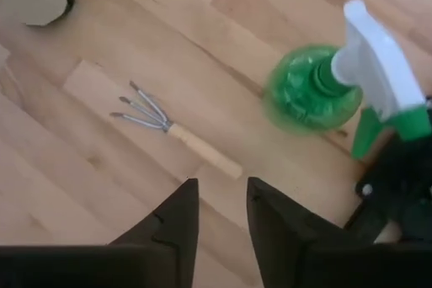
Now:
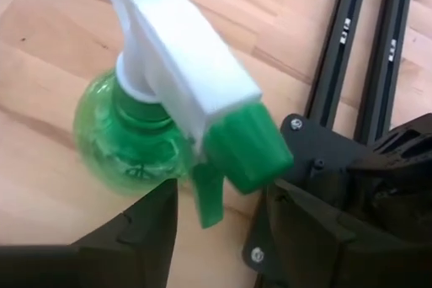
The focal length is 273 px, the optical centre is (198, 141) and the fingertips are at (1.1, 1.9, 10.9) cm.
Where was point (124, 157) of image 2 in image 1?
[298, 105]
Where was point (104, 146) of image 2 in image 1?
[288, 96]
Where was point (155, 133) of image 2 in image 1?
[330, 97]
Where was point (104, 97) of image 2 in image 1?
[303, 69]
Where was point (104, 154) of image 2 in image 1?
[286, 101]
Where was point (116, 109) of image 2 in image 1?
[313, 79]
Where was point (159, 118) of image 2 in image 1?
[338, 91]
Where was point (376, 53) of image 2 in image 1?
out of view
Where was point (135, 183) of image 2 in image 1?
[295, 122]
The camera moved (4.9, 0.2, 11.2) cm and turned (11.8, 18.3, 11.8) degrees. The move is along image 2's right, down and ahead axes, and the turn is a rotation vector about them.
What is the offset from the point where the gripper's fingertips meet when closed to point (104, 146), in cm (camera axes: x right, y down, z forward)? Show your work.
Same point in image 1: (288, 96)
Lens distortion: small
Corrected for the turn = (288, 96) rotated by (-11.8, -18.3, -11.8) degrees = (193, 146)
Disparity in x = 193 - 104 = 89 px
Pixels from centre = 193 - 198 = -5 px
Depth = (focal length * move right - pixels from centre * move ahead) / disparity = (273 * 4.9 - (-5) * 11.2) / 89 = (1337.7 - (-56)) / 89 = 1393.7 / 89 = 15.7 cm
Right of the camera = (x - centre x) * depth / focal length = (104 - 198) * 15.7 / 273 = -5.4 cm
Down from the camera = (y - centre y) * depth / focal length = (146 - 141) * 15.7 / 273 = 0.3 cm
Offset = (right, down, depth) - fingertips = (-5.4, 0.3, 15.7) - (1.1, 1.9, 10.9) = (-6.5, -1.6, 4.8) cm
Is that point where the fingertips would close? no
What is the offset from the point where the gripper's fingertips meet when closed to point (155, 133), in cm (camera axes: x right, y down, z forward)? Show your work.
Same point in image 1: (330, 97)
Lens distortion: small
Corrected for the turn = (330, 97) rotated by (-11.8, -18.3, -11.8) degrees = (228, 140)
Disparity in x = 228 - 155 = 73 px
Pixels from centre = 228 - 198 = 30 px
Depth = (focal length * move right - pixels from centre * move ahead) / disparity = (273 * 4.9 - 30 * 11.2) / 73 = (1337.7 - 336) / 73 = 1001.7 / 73 = 13.7 cm
Right of the camera = (x - centre x) * depth / focal length = (155 - 198) * 13.7 / 273 = -2.2 cm
Down from the camera = (y - centre y) * depth / focal length = (133 - 141) * 13.7 / 273 = -0.4 cm
Offset = (right, down, depth) - fingertips = (-2.2, -0.4, 13.7) - (1.1, 1.9, 10.9) = (-3.3, -2.3, 2.8) cm
Is that point where the fingertips would close? no
